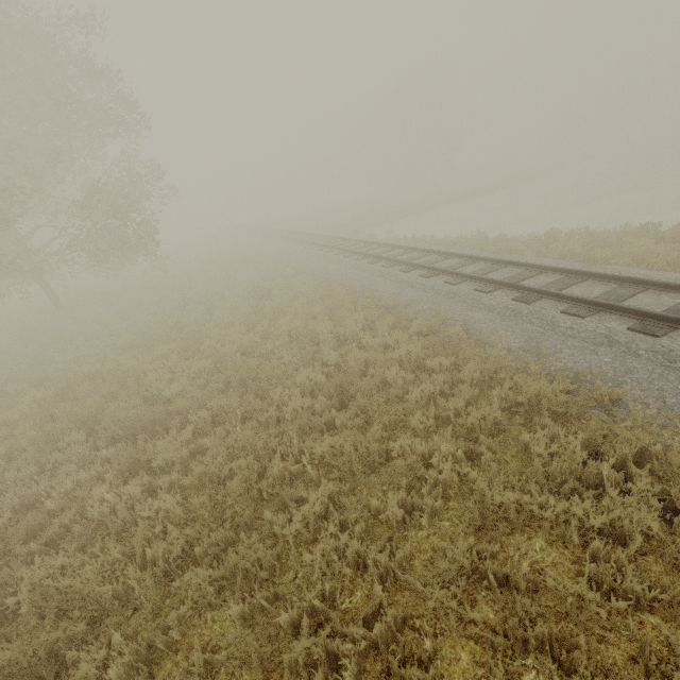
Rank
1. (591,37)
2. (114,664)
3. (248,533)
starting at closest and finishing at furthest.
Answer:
(114,664)
(248,533)
(591,37)

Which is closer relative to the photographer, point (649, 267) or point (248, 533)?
point (248, 533)

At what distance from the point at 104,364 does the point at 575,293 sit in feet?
41.2

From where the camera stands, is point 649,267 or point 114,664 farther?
point 649,267

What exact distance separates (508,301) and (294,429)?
5.93 meters

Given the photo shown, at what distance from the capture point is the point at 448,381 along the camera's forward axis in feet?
20.9

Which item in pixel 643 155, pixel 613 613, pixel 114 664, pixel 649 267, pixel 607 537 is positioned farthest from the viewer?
pixel 643 155

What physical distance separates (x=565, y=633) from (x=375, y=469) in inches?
105

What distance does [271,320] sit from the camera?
11.1 m

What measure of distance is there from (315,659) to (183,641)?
1.51 meters

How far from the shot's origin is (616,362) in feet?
18.0

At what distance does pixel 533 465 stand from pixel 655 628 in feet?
5.33

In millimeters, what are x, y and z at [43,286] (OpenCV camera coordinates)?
(-15326, -2769, 17547)

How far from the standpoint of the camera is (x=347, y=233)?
27688 mm

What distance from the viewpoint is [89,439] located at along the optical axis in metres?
6.65

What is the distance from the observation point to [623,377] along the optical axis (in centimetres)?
517

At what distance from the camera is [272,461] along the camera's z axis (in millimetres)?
5375

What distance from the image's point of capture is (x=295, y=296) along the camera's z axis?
42.3 ft

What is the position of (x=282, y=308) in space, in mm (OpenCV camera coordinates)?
(-2100, -1136, 12328)

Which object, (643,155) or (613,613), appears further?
(643,155)
